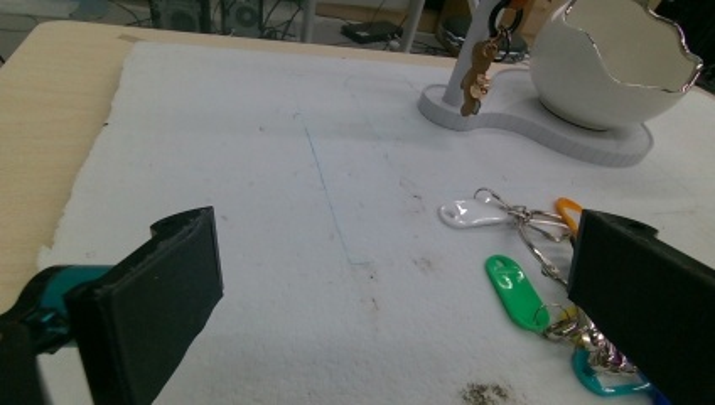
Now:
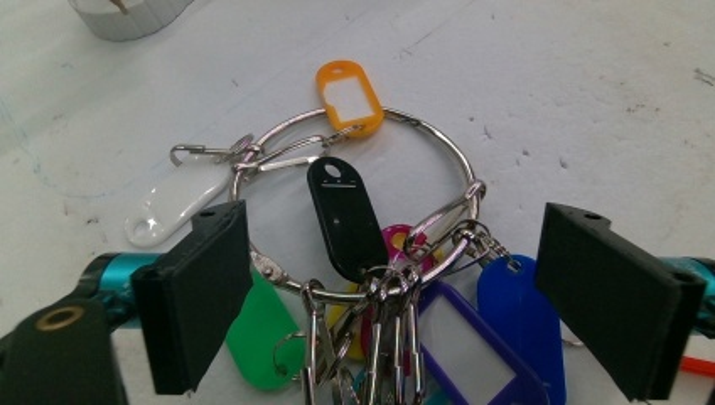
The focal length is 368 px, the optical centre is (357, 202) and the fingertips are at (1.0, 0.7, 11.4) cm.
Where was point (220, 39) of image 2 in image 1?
[496, 153]
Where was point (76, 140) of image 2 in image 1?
[409, 155]
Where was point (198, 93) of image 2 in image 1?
[484, 171]
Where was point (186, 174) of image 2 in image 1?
[479, 204]
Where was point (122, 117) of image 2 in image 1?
[437, 158]
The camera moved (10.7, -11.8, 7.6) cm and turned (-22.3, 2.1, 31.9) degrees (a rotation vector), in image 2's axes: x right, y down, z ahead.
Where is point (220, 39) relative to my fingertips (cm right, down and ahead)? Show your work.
Match in image 1: (496, 153)
Lens distortion: small
Corrected for the turn = (496, 153) rotated by (22.3, -2.1, -31.9) degrees = (407, -79)
Parallax in x = 407 - 220 = 187 px
Pixels from centre = 407 - 357 = 50 px
Depth = (focal length * move right - pixels from centre * move ahead) / parallax = (368 * 10.7 - 50 * 7.6) / 187 = (3937.6 - 380) / 187 = 3557.6 / 187 = 19.0 cm
Right of the camera: about -7.2 cm
Down from the camera: about -8.5 cm
From the fingertips = (right, down, depth) - fingertips = (-7.2, -8.5, 19.0) - (1.0, 0.7, 11.4) = (-8.2, -9.2, 7.6) cm
Between the fingers? no
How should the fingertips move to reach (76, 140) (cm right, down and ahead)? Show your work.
Match in image 1: (409, 155)
Lens distortion: small
Corrected for the turn = (409, 155) rotated by (22.3, -2.1, -31.9) degrees = (322, -19)
Parallax in x = 322 - 76 = 246 px
Pixels from centre = 322 - 357 = -35 px
Depth = (focal length * move right - pixels from centre * move ahead) / parallax = (368 * 10.7 - (-35) * 7.6) / 246 = (3937.6 - (-266)) / 246 = 4203.6 / 246 = 17.1 cm
Right of the camera = (x - centre x) * depth / focal length = (76 - 357) * 17.1 / 368 = -13.1 cm
Down from the camera = (y - centre y) * depth / focal length = (140 - 202) * 17.1 / 368 = -2.9 cm
From the fingertips = (right, down, depth) - fingertips = (-13.1, -2.9, 17.1) - (1.0, 0.7, 11.4) = (-14.1, -3.6, 5.7) cm
Between the fingers? no
